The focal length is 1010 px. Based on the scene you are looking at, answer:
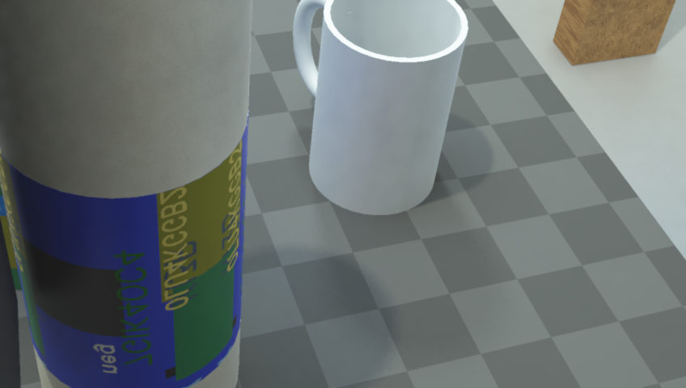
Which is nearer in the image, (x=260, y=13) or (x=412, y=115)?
(x=412, y=115)

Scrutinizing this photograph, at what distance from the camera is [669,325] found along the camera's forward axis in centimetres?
50.8

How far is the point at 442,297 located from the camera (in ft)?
1.663

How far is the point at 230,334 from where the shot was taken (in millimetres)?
414

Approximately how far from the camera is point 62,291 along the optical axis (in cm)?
35.8

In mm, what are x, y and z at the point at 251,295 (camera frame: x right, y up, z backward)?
(-45, -50, -496)

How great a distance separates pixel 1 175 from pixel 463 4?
0.423 m

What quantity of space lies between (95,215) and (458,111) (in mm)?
328

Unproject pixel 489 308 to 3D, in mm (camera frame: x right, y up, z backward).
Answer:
(73, -57, -504)

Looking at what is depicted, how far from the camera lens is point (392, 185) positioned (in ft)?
1.733

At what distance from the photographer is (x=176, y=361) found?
0.391m

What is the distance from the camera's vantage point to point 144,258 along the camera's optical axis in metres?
0.343

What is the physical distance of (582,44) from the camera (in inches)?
79.81

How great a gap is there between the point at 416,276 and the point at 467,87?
0.163 meters

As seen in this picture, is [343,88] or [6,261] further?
[343,88]

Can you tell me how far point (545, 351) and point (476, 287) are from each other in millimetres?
48

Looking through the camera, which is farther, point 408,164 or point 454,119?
point 454,119
